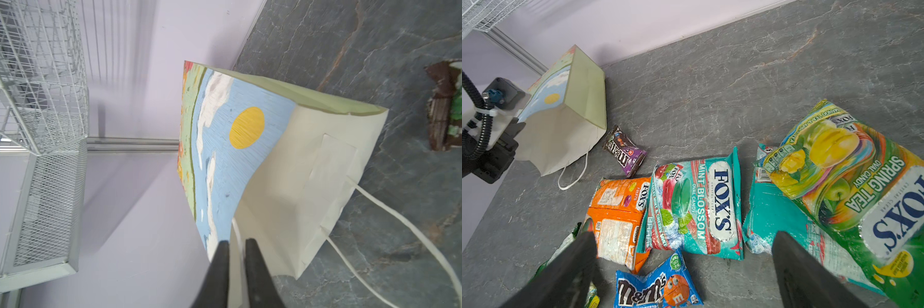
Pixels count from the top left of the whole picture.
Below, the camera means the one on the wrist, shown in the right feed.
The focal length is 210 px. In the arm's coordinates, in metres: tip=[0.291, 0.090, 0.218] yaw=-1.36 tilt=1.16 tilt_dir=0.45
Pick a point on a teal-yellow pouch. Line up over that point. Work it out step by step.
Teal-yellow pouch: pixel (859, 177)
Spot straight below the gripper: (765, 273)
Error right in the picture ≈ 0.112 m
Error up in the picture ≈ 0.068 m
Picture right, in the arm's axes = (cos(yaw), sin(yaw)) = (cos(-1.36), sin(-1.36)) = (0.209, -0.978)
Picture up, in the arm's axes = (-sin(yaw), cos(yaw)) = (0.978, 0.209)
Move = error right × picture right + error up × picture up = 0.112 × (0.209, -0.978) + 0.068 × (0.978, 0.209) = (0.090, -0.095) m
Goal = tip + move = (0.291, 0.090) + (0.090, -0.095) = (0.381, -0.005) m
Length of the move = √(0.090² + (-0.095)²) = 0.131 m
Already lined up (within 0.02 m)? 0.131 ≥ 0.02, so no
